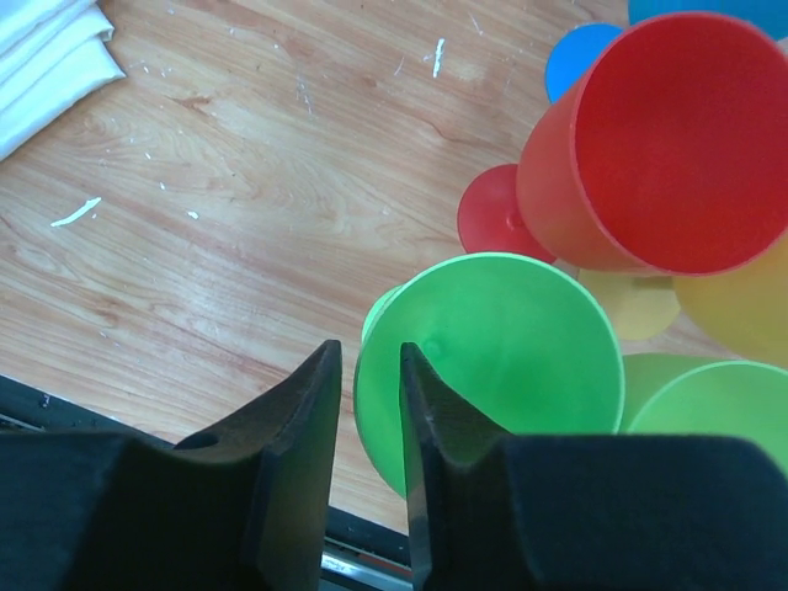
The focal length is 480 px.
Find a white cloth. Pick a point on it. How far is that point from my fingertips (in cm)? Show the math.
Where the fingertips would meet: pixel (369, 355), depth ≈ 14.9 cm
White cloth: pixel (89, 67), depth ≈ 28.4 cm
Forward = object depth − fingertip depth = 28.4 − 14.9 = 13.5 cm
Right of the fingertips ≈ -17.4 cm
Down from the fingertips ≈ -15.5 cm
Distance = √(forward² + right² + down²) = √(13.5² + (-17.4)² + (-15.5)²) = 26.9 cm
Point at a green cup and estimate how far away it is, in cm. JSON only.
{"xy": [512, 333], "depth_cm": 17.7}
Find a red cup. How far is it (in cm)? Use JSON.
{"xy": [653, 172], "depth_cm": 21.3}
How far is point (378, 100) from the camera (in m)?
0.31
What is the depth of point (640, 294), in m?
0.31
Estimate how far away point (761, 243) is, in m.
0.15
